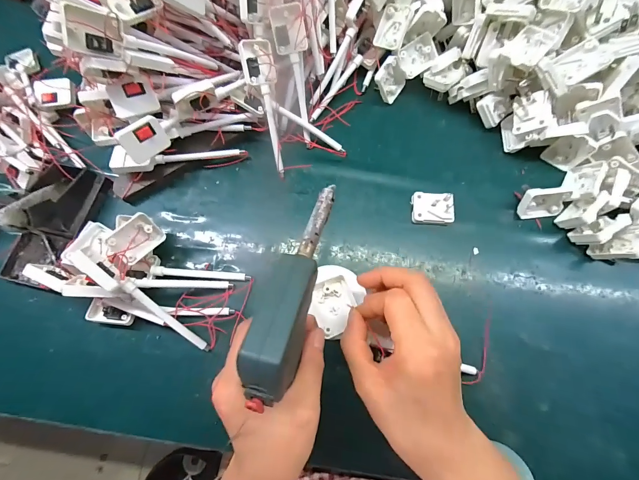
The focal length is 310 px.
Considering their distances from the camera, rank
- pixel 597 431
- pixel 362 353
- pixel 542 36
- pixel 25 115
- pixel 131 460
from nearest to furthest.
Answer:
1. pixel 362 353
2. pixel 597 431
3. pixel 542 36
4. pixel 25 115
5. pixel 131 460

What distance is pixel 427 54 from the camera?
402 mm

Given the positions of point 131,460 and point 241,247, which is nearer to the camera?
point 241,247

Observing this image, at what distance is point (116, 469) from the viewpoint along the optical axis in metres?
0.918

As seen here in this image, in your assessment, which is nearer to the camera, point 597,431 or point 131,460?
point 597,431

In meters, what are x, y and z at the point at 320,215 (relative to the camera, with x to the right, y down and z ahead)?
(0.001, -0.021, 0.254)

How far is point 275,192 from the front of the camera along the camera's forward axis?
386 millimetres

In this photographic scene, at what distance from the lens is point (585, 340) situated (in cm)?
33.2

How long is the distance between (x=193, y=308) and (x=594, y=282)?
45.4 cm

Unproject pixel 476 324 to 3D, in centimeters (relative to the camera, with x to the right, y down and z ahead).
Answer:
(17.0, 9.1, 33.5)

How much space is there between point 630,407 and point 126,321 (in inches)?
20.88

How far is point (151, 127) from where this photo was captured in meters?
0.339

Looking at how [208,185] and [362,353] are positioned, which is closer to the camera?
[362,353]

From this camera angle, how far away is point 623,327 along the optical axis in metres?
0.337

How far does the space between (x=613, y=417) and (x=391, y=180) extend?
335 millimetres

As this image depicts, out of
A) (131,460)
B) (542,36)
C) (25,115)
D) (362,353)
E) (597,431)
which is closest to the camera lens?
(362,353)

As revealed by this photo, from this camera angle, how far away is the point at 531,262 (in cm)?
36.1

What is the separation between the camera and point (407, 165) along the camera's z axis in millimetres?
400

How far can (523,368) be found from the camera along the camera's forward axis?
0.325 metres

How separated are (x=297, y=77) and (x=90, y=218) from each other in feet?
1.015

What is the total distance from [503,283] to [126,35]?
0.474 metres

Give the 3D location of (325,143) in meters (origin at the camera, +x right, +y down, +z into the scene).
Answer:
(0.007, -0.126, 0.396)

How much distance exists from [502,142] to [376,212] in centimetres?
19.4
